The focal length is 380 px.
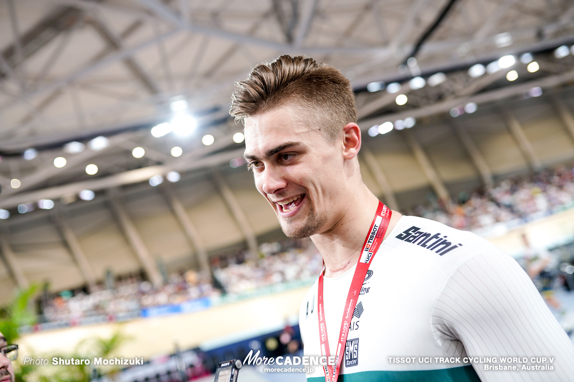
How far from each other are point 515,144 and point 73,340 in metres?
26.2

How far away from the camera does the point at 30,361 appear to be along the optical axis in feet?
7.32

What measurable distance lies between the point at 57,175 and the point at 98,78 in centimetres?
1109

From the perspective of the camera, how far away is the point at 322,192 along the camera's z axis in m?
1.16

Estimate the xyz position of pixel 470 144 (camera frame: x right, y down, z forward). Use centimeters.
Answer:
(1181, -301, 2477)

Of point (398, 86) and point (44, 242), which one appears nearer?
point (398, 86)

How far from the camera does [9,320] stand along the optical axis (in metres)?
5.18

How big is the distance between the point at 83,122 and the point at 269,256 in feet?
35.9

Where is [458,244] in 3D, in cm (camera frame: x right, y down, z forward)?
(46, 14, 103)

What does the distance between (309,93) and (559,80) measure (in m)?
29.1

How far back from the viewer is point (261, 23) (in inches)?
466

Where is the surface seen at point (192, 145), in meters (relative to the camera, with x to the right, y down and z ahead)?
(-4.80, -2.34, 19.59)

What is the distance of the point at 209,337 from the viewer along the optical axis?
10359 mm

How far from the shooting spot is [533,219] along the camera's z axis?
12797 mm

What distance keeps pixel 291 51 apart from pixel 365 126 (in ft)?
42.9

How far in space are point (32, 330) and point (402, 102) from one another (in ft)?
58.8

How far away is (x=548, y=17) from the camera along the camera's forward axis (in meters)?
18.0

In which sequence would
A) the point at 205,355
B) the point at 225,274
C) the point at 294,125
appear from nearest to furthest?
1. the point at 294,125
2. the point at 205,355
3. the point at 225,274

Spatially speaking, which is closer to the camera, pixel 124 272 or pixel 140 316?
pixel 140 316

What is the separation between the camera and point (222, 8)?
10.7 meters

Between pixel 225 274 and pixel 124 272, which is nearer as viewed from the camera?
pixel 225 274

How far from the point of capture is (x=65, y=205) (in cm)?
2133

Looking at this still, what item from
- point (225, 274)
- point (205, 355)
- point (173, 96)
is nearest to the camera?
point (205, 355)
